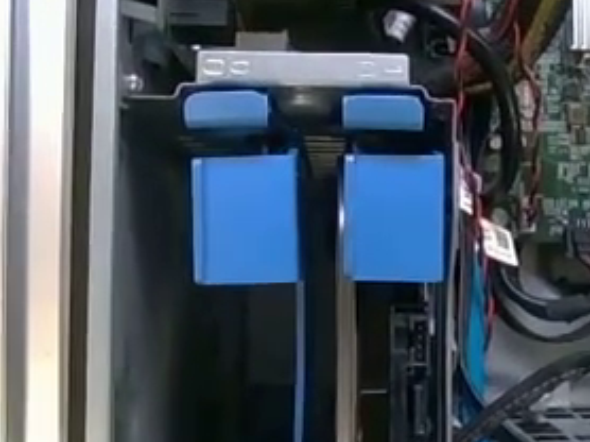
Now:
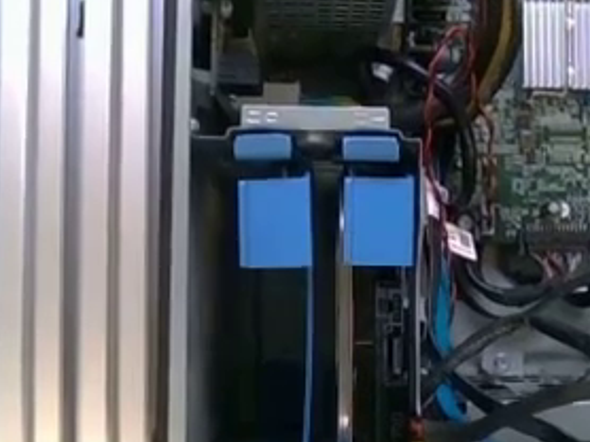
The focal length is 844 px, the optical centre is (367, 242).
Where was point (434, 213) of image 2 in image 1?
[465, 206]
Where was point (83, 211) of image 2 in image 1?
[31, 204]
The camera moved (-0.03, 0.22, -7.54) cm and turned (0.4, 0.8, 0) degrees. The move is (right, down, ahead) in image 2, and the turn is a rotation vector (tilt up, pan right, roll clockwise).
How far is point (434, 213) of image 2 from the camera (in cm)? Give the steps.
Match in image 1: (465, 206)
Lens distortion: small
Without the rotation = (465, 206) rotated by (-0.4, -0.8, 0) degrees = (453, 212)
Shift in x = 453 - 434 = 19 px
Pixels from centre = 453 - 367 = 86 px
Depth = (focal length * move right - pixels from centre * move ahead) / shift = (844 * (-0.03) - 86 * (-7.54)) / 19 = (-25.32 - (-648.44)) / 19 = 623.12 / 19 = 32.8 cm
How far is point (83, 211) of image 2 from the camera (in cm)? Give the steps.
Match in image 1: (31, 204)
Lens distortion: small
Without the rotation = (31, 204) rotated by (-0.4, -0.8, 0) degrees = (17, 210)
Shift in x = 17 - 83 = -66 px
Pixels from centre = 17 - 367 = -350 px
Depth = (focal length * move right - pixels from centre * move ahead) / shift = (844 * (-0.03) - (-350) * (-7.54)) / (-66) = (-25.32 - 2639) / (-66) = -2664.32 / (-66) = 40.4 cm
